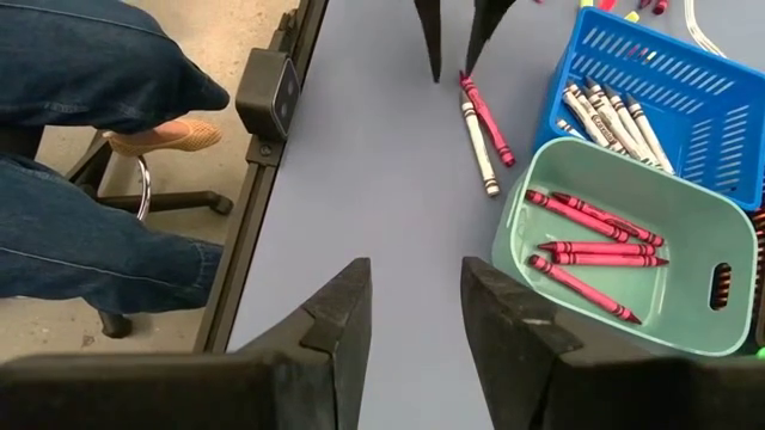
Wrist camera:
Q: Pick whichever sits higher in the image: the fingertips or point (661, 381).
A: The fingertips are higher in the image.
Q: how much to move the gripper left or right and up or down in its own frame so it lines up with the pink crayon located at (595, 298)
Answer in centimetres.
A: It's 14.2 cm right and 9.8 cm down.
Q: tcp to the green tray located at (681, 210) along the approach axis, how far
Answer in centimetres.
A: Approximately 16.3 cm.
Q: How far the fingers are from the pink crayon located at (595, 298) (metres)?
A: Around 0.225 m, I'd say.
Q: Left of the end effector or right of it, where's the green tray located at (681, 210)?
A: Pretty sure it's right.
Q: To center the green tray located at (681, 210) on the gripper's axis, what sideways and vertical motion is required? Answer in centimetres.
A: Shift 20.1 cm right and 3.8 cm down.
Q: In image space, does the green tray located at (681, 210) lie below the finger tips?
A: No.
